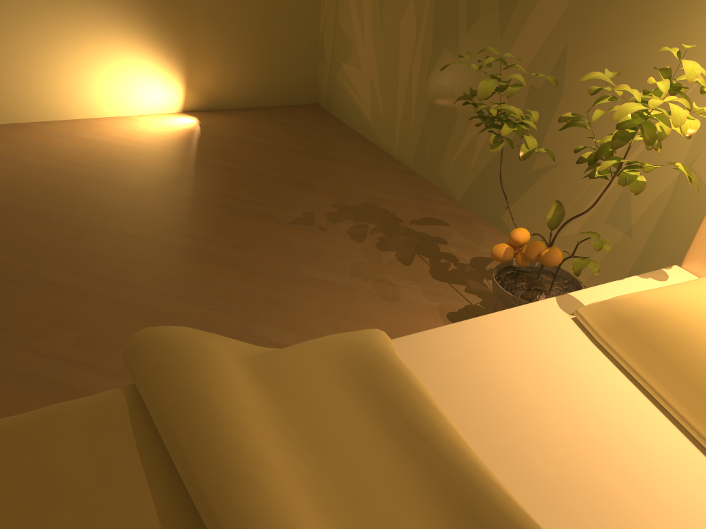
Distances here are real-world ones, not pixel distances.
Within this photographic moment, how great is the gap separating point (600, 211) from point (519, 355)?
3.52 ft

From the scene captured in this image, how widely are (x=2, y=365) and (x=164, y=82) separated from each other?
7.55ft

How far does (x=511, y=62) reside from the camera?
2380mm

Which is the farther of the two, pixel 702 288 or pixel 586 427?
pixel 702 288

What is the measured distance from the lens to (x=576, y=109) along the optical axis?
2.14 meters

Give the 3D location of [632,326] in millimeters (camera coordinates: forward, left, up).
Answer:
(1245, -569, -127)

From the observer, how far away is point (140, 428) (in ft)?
3.15

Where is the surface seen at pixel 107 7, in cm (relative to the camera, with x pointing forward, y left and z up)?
(322, 129, 136)

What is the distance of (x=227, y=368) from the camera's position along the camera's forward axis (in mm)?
1043

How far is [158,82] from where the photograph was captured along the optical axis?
11.6 feet

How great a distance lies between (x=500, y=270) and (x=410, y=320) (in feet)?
1.11

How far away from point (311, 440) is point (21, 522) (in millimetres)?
411

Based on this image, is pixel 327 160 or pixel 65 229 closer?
pixel 65 229

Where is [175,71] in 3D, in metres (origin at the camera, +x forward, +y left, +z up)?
(3.54, 1.03, 1.12)

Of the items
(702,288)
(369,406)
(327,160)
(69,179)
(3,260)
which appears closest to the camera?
(369,406)

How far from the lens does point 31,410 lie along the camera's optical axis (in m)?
1.54

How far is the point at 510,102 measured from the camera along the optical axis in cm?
243

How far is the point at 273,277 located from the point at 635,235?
4.03 feet

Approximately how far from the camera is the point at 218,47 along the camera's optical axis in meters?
3.59

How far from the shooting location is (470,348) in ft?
4.16

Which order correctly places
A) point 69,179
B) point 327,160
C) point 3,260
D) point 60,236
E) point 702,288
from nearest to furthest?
point 702,288 < point 3,260 < point 60,236 < point 69,179 < point 327,160

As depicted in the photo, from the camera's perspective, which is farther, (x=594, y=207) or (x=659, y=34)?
(x=594, y=207)

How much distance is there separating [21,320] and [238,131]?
1.88m
